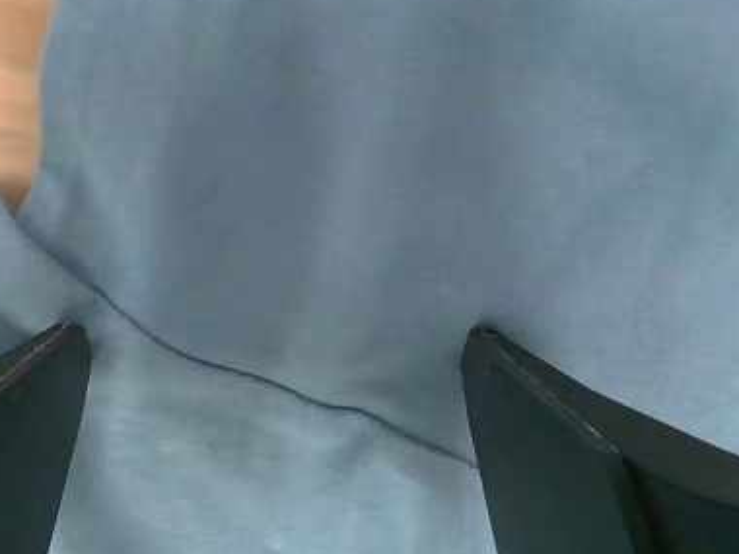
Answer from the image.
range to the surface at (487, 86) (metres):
0.137
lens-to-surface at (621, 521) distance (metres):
0.082
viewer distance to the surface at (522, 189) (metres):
0.144
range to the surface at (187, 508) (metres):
0.159
